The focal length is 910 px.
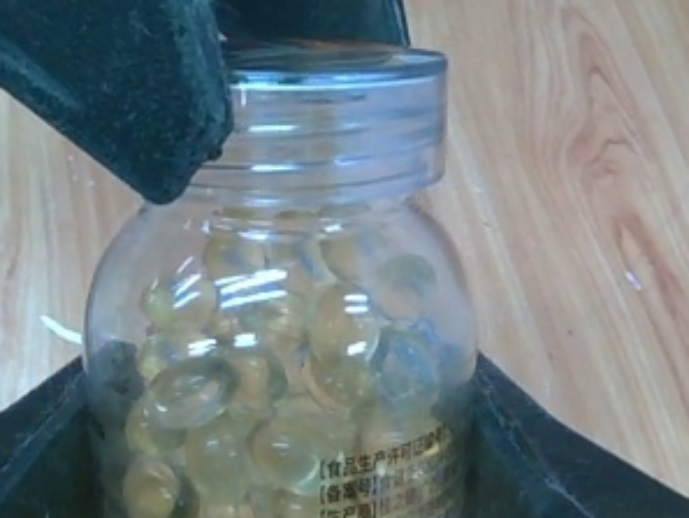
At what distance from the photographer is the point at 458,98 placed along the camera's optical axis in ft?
1.421

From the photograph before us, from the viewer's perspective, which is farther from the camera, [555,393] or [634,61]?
[634,61]

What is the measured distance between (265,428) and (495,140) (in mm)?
348

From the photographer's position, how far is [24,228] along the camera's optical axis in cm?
38.1

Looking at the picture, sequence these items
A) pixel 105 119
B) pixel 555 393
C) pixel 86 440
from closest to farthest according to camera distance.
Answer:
pixel 105 119 → pixel 86 440 → pixel 555 393

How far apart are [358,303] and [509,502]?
27 millimetres

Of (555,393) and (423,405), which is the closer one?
(423,405)

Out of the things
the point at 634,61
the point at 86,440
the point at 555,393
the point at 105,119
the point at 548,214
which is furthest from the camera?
the point at 634,61

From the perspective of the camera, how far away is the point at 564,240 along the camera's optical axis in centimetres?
41.0

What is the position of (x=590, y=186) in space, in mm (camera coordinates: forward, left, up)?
(423, -115, 34)

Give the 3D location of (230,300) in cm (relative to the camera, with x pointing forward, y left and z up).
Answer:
(9.5, 1.2, -0.4)

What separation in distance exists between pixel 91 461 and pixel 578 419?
0.294 m

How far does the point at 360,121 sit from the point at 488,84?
14.11 inches

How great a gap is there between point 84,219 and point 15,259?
0.033m

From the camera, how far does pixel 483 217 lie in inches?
16.12

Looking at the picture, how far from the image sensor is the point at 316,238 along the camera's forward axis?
96 mm

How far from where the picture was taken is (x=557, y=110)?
1.435 feet

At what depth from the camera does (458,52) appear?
17.46 inches

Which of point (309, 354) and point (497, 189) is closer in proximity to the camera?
point (309, 354)

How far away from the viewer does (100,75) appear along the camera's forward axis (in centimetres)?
8.5

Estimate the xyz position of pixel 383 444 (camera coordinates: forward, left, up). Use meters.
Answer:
(0.099, -0.004, -0.020)

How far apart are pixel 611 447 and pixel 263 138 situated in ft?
1.049

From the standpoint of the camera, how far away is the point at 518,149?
1.397ft
